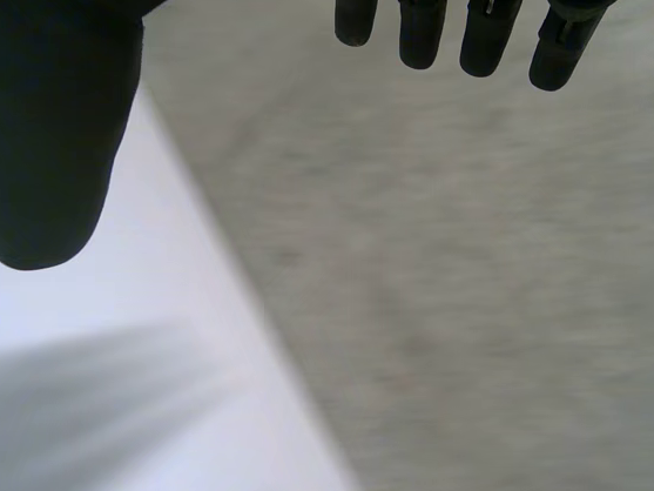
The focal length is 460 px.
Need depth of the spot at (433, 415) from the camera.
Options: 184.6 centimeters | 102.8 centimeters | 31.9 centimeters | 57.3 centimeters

57.3 centimeters

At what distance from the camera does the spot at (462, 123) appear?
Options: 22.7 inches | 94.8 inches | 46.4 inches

22.7 inches

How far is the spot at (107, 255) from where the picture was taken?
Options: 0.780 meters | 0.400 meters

0.400 meters

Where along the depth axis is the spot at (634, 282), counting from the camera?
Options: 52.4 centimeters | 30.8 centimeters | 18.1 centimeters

52.4 centimeters

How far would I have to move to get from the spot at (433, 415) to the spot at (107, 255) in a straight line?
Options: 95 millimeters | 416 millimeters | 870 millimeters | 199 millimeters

416 millimeters

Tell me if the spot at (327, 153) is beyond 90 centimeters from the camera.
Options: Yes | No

No

